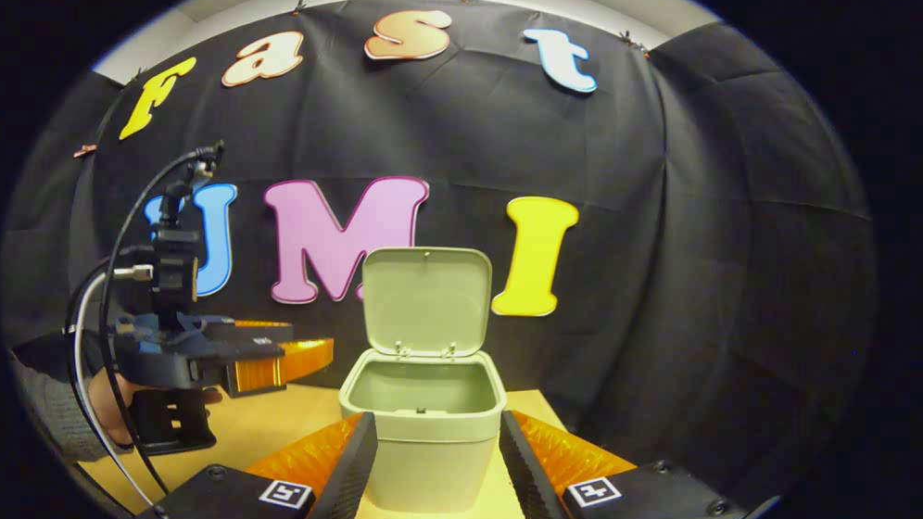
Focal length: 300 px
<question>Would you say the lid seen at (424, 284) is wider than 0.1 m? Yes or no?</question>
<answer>yes</answer>
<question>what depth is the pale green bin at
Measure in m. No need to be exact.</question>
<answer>0.50 m</answer>
